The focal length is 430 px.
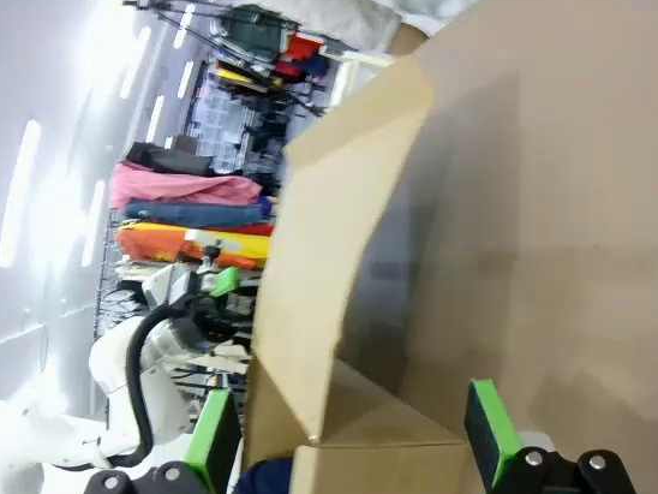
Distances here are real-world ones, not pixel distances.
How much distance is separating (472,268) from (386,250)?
129 millimetres

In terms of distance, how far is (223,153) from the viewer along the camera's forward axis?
655.6 cm

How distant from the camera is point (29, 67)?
245.2 cm

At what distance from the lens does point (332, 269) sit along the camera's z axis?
0.757ft

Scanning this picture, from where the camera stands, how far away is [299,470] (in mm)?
192

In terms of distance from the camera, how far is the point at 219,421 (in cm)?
13.3

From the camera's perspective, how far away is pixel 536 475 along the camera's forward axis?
9.3cm

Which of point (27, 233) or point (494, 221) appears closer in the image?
point (494, 221)

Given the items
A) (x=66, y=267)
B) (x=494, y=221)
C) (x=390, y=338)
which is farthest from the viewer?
(x=66, y=267)

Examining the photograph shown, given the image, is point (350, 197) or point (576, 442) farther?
point (350, 197)

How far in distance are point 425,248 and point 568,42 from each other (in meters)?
0.165

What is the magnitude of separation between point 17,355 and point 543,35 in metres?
4.042

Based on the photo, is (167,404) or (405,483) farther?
(167,404)

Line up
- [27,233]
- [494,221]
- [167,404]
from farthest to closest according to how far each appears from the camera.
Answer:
[27,233], [167,404], [494,221]

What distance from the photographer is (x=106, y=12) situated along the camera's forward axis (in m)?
3.558

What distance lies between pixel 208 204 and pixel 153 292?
1.349 m

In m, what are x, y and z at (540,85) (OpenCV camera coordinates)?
(0.109, -0.085, 0.197)

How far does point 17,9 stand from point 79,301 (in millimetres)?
3628

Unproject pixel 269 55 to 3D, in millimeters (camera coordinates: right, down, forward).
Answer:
(-598, -1901, 4028)

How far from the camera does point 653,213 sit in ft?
0.413

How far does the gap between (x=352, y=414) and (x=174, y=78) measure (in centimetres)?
738.5

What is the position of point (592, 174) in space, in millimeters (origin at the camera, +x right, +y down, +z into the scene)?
(111, -32, 159)

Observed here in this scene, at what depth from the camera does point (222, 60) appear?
4324 mm
